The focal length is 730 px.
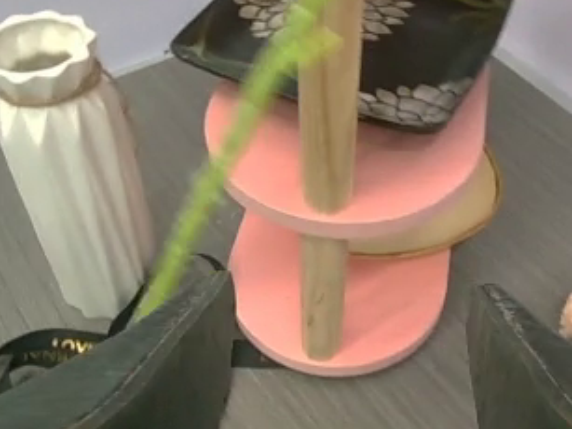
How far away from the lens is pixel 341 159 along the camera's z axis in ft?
1.258

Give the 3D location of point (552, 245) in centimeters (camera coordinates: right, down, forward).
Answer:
(23.9, 2.8, 63.4)

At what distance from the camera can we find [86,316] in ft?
1.979

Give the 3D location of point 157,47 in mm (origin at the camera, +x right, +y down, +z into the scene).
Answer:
(-153, -200, 894)

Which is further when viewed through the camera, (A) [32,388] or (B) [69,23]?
(B) [69,23]

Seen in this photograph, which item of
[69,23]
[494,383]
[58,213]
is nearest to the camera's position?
[494,383]

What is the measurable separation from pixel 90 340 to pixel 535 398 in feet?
1.736

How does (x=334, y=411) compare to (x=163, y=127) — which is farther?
(x=163, y=127)

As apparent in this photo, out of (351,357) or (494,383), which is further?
(351,357)

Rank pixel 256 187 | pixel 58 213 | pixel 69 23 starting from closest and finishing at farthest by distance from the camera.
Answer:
pixel 256 187 → pixel 69 23 → pixel 58 213

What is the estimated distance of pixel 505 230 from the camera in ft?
2.125

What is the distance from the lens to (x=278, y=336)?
551 mm

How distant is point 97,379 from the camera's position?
94 millimetres

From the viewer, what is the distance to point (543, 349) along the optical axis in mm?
100

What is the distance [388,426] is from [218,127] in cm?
24.7

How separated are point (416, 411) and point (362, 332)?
0.230ft

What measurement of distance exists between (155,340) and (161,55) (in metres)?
0.764

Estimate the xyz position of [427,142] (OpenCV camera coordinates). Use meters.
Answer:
(0.088, -0.045, 0.447)

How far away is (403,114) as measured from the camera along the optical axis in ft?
1.456

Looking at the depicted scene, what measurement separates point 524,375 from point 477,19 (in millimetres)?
448

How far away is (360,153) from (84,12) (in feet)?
1.628

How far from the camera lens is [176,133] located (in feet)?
2.444

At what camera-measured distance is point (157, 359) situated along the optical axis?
101mm
